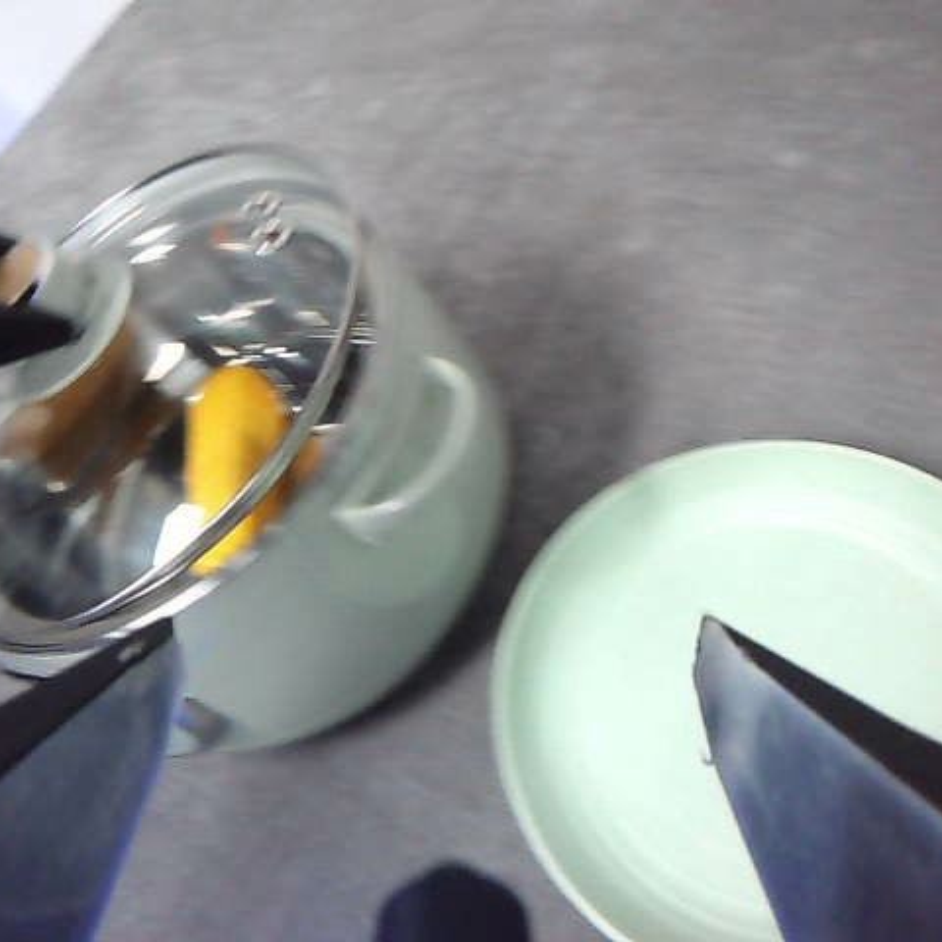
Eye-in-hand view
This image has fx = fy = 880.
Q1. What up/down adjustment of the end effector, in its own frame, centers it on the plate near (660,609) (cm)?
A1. down: 11.5

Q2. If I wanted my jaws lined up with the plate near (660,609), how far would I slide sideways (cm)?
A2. right: 9.2

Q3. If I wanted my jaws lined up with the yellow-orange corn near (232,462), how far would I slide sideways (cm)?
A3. left: 9.5

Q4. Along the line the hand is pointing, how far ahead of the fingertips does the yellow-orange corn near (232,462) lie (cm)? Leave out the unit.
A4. 26.6

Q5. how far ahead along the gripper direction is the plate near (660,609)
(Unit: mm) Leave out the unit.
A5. 205

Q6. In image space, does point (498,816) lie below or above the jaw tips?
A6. below

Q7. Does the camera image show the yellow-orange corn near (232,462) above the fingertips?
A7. yes

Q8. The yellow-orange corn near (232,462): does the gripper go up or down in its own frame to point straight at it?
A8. down

